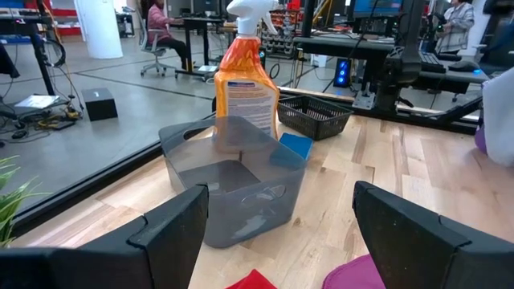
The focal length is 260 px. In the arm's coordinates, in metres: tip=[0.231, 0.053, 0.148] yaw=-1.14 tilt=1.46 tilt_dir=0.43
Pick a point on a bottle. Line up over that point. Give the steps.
Bottle: at (246, 91)
Where the gripper would land: below the image
Offset right in the image ≈ -0.032 m
Offset up in the image ≈ 0.354 m
Image right, in the arm's axes = (cos(yaw), sin(yaw)) = (cos(-1.14), sin(-1.14)) = (0.418, -0.909)
Image up, in the arm's axes = (-sin(yaw), cos(yaw)) = (0.909, 0.418)
Move = offset right × image right + offset up × image up = -0.032 × (0.418, -0.909) + 0.354 × (0.909, 0.418) = (0.308, 0.177) m
Goal = tip + move = (0.231, 0.053) + (0.308, 0.177) = (0.539, 0.230) m
Distance to move = √(0.308² + 0.177²) = 0.355 m
Already lined up (within 0.02 m)? 0.355 ≥ 0.02, so no
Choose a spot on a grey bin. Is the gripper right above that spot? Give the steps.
Grey bin: at (250, 169)
Where the gripper would land: below the image
Offset right in the image ≈ -0.021 m
Offset up in the image ≈ 0.285 m
Image right, in the arm's axes = (cos(yaw), sin(yaw)) = (cos(-1.14), sin(-1.14)) = (0.418, -0.909)
Image up, in the arm's axes = (-sin(yaw), cos(yaw)) = (0.909, 0.418)
Move = offset right × image right + offset up × image up = -0.021 × (0.418, -0.909) + 0.285 × (0.909, 0.418) = (0.250, 0.138) m
Goal = tip + move = (0.231, 0.053) + (0.250, 0.138) = (0.481, 0.191) m
Distance to move = √(0.250² + 0.138²) = 0.286 m
Lined up (within 0.02 m)? 0.286 ≥ 0.02, so no
